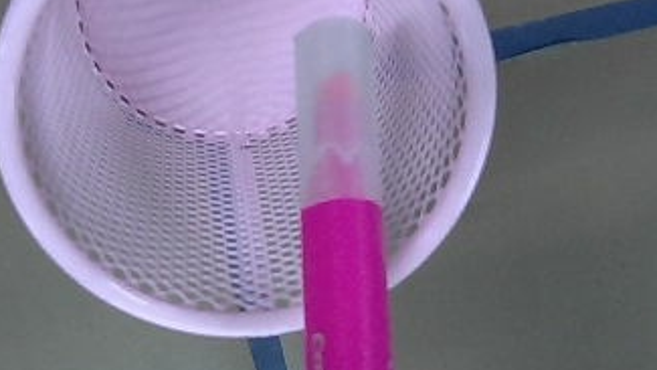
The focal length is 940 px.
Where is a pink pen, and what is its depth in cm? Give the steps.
Position in the image: (346, 280)
Opposite edges: (307, 351), (390, 345)
Size in the image = √((390 − 307)² + (351 − 345)²) = 83 px
True size ≈ 1.4 cm
Depth = focal length × true size ÷ size in the image = 940 × 1.4 ÷ 83 = 15.9 cm
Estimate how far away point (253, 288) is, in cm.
19.7
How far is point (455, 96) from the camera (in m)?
0.179
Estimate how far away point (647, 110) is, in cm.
28.5
